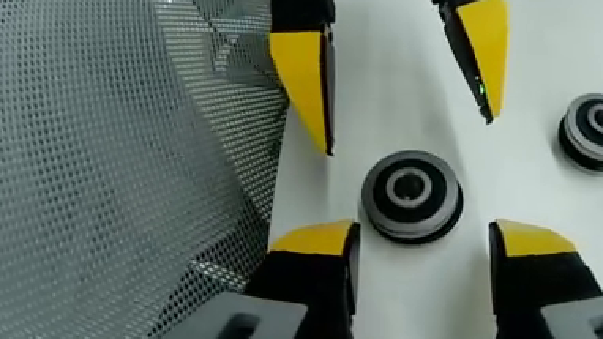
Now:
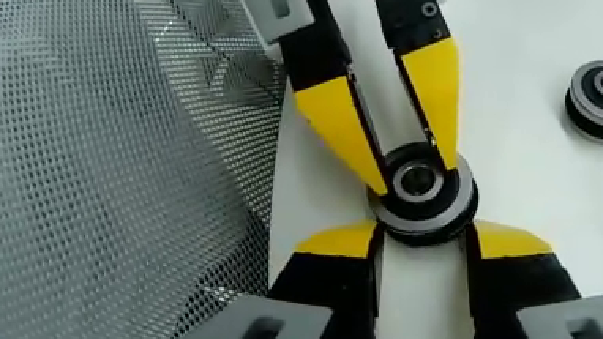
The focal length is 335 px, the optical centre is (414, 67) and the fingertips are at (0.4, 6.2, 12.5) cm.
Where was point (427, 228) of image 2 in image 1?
[416, 231]
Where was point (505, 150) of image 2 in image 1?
[503, 168]
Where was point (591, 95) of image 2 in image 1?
[583, 128]
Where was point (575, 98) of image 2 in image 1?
[568, 129]
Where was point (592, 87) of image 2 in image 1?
[585, 120]
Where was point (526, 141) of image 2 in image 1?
[521, 162]
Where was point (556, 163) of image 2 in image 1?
[547, 186]
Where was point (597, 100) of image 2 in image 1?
[589, 133]
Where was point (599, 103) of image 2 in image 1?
[590, 136]
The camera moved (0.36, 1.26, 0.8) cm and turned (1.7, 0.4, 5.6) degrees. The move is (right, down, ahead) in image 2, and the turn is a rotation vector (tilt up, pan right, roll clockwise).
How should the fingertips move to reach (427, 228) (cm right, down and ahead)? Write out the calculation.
Same point in image 1: (416, 231)
Lens distortion: too large to triangulate
Depth ~ 11.1 cm
Right of the camera ~ 0.5 cm
Down from the camera ~ 5.8 cm
From the fingertips = (right, down, depth) - fingertips = (0.5, 5.8, 11.1) - (0.4, 6.2, 12.5) = (0.1, -0.4, -1.4) cm
Is that point where the fingertips would close? yes
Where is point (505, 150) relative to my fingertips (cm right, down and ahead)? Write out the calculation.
Same point in image 1: (503, 168)
Lens distortion: too large to triangulate
Depth ~ 14.7 cm
Right of the camera ~ 4.2 cm
Down from the camera ~ 3.9 cm
From the fingertips = (right, down, depth) - fingertips = (4.2, 3.9, 14.7) - (0.4, 6.2, 12.5) = (3.8, -2.3, 2.2) cm
Is that point where the fingertips would close? no
